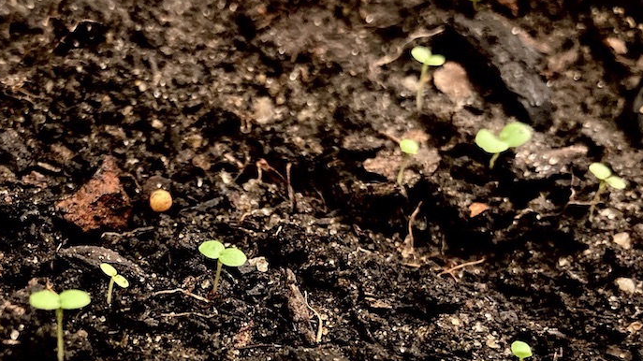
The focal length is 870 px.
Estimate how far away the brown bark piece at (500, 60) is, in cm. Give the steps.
Endpoints: (456, 14), (548, 127)
True span ≈ 2.5 cm
Span in pixels = √((548 − 456)² + (127 − 14)²) = 146 px
Depth = focal length × true span / span in pixels = 870 × 2.5 / 146 = 14.9 cm
